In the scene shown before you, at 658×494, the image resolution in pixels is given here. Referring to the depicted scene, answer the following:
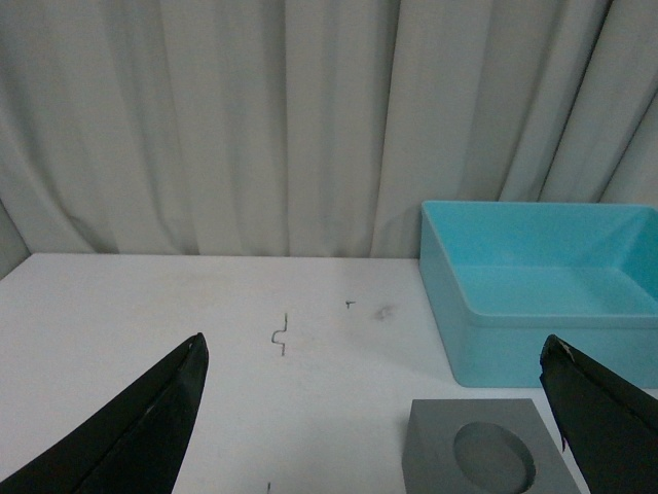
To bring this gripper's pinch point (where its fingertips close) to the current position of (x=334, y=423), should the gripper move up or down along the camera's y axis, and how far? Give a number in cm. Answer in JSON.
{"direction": "down", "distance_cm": 13.5}

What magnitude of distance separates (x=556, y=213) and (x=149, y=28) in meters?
0.549

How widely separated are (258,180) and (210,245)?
13.1cm

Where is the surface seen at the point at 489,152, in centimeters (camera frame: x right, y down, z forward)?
(20.6, -12.8, 52.2)

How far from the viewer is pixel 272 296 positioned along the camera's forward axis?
1.754 ft

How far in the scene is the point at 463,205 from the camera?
1.780 ft

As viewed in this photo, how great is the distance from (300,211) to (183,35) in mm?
246

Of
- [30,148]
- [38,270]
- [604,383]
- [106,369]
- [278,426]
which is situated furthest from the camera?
[38,270]

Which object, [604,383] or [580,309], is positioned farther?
[580,309]

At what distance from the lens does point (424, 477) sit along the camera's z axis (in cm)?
26.7

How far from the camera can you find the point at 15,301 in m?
0.523

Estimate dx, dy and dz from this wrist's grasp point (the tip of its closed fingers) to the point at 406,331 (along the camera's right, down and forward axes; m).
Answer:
(0.082, 0.071, 0.379)

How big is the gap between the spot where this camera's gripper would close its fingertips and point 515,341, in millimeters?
316

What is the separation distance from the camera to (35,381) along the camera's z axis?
0.414 m

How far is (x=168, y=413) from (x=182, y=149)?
47.7cm

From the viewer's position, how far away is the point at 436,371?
430 mm

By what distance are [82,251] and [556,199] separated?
0.686 metres

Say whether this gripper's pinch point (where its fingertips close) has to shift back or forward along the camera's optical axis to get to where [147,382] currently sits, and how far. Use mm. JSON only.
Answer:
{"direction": "back", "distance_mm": 22}

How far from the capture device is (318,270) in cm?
58.6

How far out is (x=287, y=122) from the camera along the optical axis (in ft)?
1.594

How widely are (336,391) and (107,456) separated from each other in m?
0.362

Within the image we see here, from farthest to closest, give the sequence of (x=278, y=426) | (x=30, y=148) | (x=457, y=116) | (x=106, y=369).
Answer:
(x=30, y=148), (x=457, y=116), (x=106, y=369), (x=278, y=426)

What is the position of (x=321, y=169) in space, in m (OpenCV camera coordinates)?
(-0.009, -0.106, 0.522)

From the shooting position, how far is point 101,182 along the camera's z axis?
531 millimetres

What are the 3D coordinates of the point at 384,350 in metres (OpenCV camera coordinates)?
(0.062, 0.108, 0.456)

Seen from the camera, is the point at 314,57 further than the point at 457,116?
No
